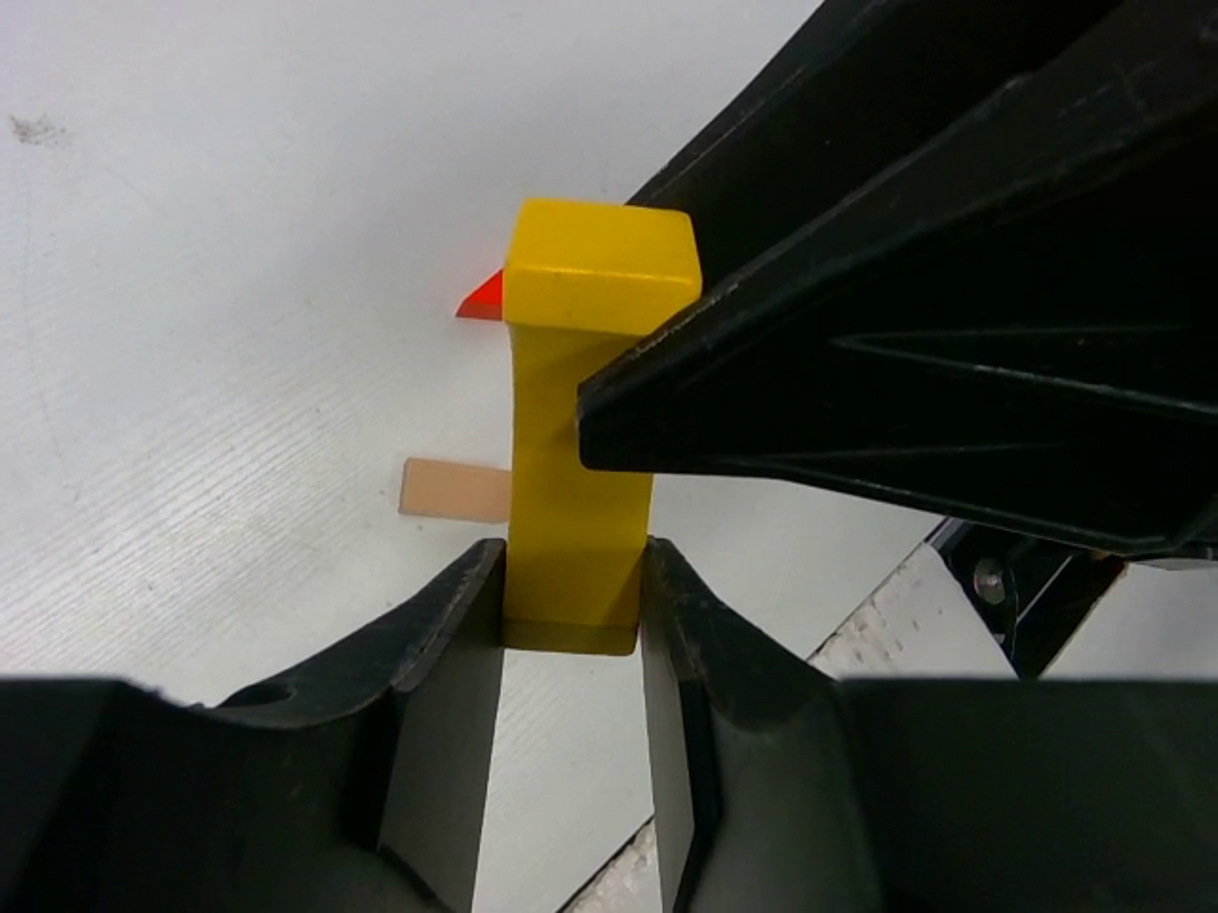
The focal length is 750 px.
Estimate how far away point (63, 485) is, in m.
0.314
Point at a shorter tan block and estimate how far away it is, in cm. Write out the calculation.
Position in the image: (438, 489)
Edge pixels: (453, 519), (458, 464)
Size in the image = √((458 - 453)² + (519 - 464)²) = 55 px
Physical size ≈ 2.6 cm
Distance = focal length × physical size / size in the image = 750 × 2.6 / 55 = 35.5 cm
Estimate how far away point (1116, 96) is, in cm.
6.4
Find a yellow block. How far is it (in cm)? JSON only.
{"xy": [598, 274], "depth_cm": 9.1}
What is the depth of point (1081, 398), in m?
0.087
